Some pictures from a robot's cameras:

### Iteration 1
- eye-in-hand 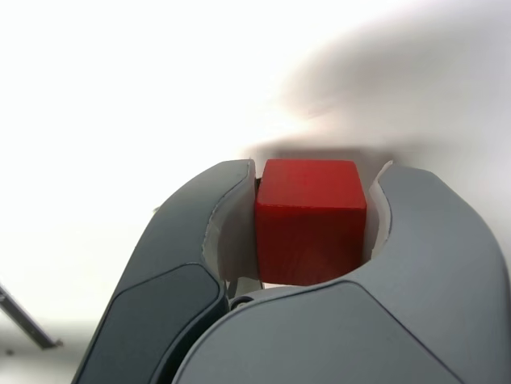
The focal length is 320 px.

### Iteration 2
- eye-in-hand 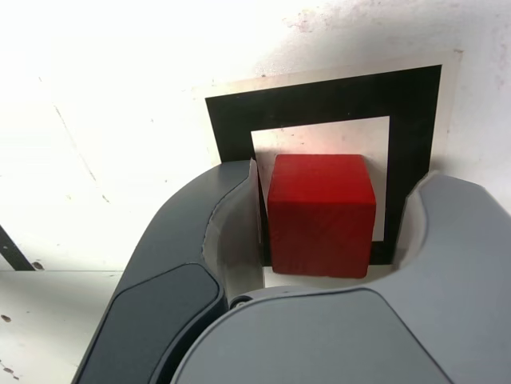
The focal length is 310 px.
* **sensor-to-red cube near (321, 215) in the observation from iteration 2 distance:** 11.8 centimeters
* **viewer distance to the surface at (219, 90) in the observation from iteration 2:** 13.9 centimeters
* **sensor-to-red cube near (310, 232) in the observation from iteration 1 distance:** 11.7 centimeters
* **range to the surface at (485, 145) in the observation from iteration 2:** 13.3 centimeters
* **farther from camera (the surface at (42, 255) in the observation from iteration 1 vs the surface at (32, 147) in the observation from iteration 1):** the surface at (42, 255) in the observation from iteration 1
